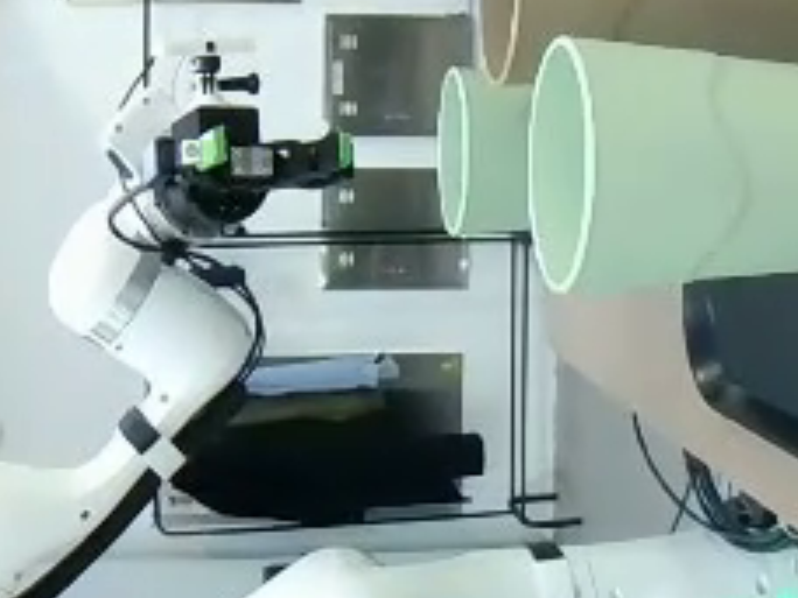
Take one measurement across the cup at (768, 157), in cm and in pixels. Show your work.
Real size ≈ 7.0 cm
Edge pixels: (768, 64), (768, 271)
Size in the image = 271 - 64 = 207 px
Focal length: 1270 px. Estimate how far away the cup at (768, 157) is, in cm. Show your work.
Depth = focal length * real size / size in the image = 1270 * 7.0 / 207 = 42.9 cm
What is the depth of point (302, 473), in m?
4.116
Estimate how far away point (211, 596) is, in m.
4.196
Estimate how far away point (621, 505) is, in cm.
373.3
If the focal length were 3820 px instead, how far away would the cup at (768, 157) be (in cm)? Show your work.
Depth = focal length * real size / size in the image = 3820 * 7.0 / 207 = 129.2 cm
